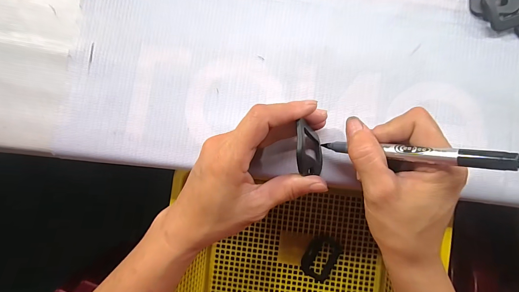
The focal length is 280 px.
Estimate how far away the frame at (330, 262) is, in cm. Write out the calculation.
Opposite edges: (332, 236), (309, 276)
Physical size ≈ 6.6 cm
Apparent size = √((332 - 309)² + (276 - 236)²) = 46 px
Distance = focal length · physical size / apparent size = 280 · 6.6 / 46 = 40.2 cm
